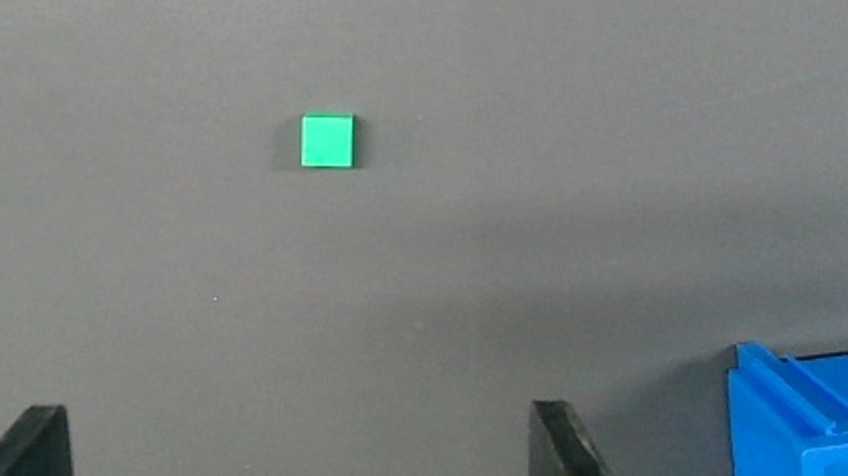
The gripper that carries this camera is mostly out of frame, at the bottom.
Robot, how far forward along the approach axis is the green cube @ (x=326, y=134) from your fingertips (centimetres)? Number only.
39.8
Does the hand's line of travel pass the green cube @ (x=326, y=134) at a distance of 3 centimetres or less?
Nope.
